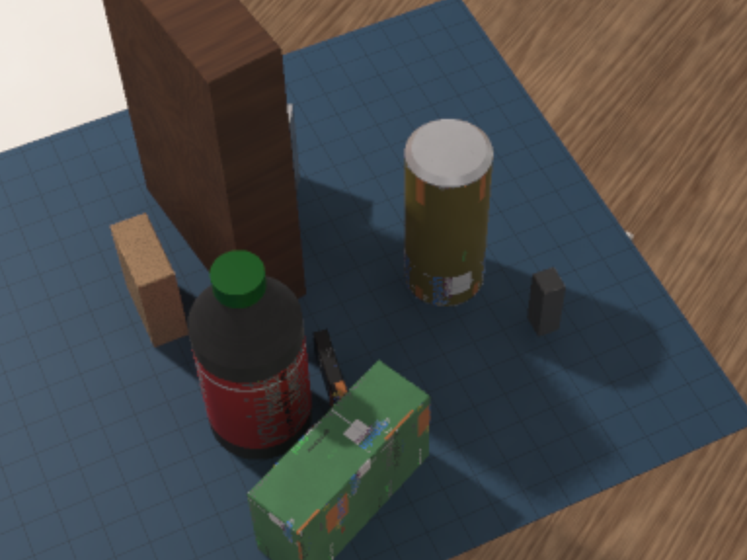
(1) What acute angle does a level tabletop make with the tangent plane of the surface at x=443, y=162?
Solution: 0°
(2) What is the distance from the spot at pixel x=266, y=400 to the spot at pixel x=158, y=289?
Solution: 4.4 in
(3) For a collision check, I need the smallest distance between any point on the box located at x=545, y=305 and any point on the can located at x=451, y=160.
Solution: 1.4 in
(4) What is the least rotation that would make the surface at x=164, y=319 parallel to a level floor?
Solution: 90°
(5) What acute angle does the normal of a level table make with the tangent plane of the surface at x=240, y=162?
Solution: 0°
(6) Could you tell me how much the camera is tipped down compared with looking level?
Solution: 55°
